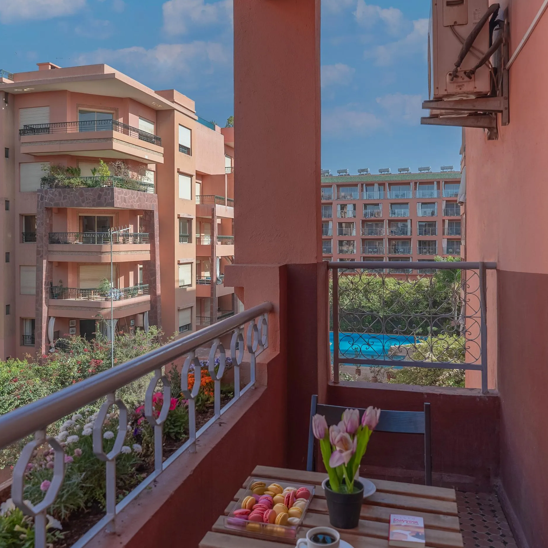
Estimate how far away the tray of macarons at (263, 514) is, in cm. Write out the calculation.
Opposite edges: (231, 504), (304, 516)
Actual span: about 22.0 cm
Span in the image = sqrt((304 - 231)^2 + (516 - 504)^2) = 74 px
Focal length: about 600 px
Depth = focal length * actual span / span in the image = 600 * 22.0 / 74 = 178.4 cm
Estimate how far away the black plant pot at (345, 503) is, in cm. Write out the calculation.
Opposite edges: (356, 481), (356, 527)
Actual span: about 12.9 cm
Span in the image = 527 - 481 = 46 px
Depth = focal length * actual span / span in the image = 600 * 12.9 / 46 = 168.3 cm
